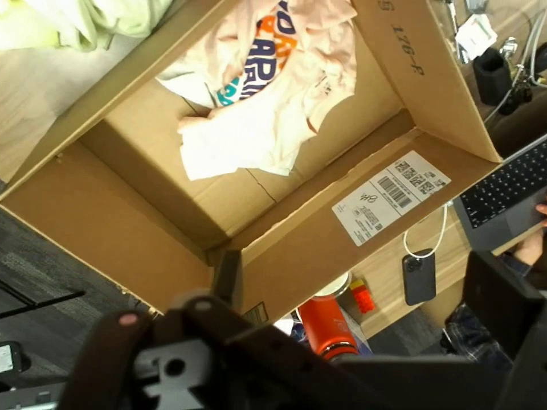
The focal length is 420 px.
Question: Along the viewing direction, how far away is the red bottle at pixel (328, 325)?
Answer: 739 millimeters

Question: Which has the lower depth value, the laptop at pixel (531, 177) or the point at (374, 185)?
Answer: the point at (374, 185)

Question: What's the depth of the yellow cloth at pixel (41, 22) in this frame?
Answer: 536 millimeters

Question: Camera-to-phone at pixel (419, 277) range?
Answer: 956 millimeters

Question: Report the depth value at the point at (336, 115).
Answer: 726 millimeters

